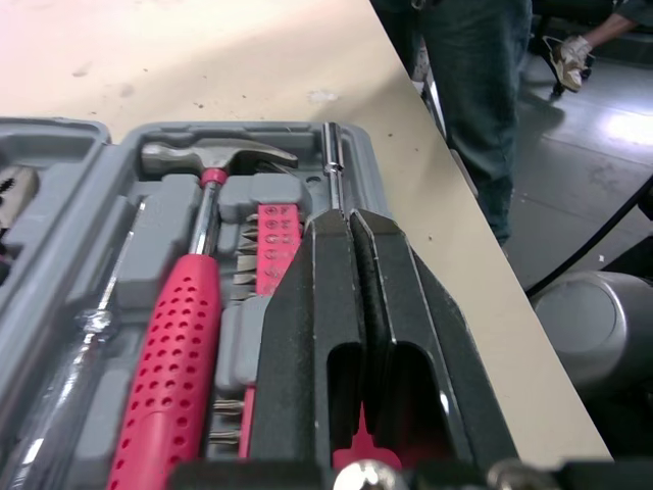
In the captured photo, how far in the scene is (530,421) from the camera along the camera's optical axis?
0.12 meters

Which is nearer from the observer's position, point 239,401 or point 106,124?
point 239,401

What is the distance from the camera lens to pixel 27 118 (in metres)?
0.20

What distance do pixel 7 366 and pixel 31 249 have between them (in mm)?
49

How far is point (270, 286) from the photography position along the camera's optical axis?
0.443 ft

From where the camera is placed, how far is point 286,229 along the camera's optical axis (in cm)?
15.6

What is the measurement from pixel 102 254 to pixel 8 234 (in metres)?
0.04

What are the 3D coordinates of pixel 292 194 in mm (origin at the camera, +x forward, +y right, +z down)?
(170, -14, -21)

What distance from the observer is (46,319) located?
0.12 m

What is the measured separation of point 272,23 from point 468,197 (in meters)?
0.29

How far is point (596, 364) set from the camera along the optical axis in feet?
0.89

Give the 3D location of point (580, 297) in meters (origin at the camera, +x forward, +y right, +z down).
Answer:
(0.293, 0.189, 0.039)

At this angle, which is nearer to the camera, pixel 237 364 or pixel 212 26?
pixel 237 364

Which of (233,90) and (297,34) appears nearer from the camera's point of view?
(233,90)

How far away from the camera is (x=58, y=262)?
5.45 inches

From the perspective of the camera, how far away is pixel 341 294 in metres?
0.07

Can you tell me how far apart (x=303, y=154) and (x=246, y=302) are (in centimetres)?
10.2

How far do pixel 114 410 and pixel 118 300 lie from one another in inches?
1.56

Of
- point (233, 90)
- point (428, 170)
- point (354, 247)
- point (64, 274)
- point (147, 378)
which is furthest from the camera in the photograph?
point (233, 90)

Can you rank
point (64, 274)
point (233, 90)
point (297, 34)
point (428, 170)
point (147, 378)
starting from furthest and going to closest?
point (297, 34) > point (233, 90) > point (428, 170) > point (64, 274) > point (147, 378)

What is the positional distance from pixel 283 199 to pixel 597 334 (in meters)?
0.25

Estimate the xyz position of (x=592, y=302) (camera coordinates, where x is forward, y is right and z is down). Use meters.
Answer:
(0.285, 0.193, 0.042)

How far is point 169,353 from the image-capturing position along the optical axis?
0.368 feet
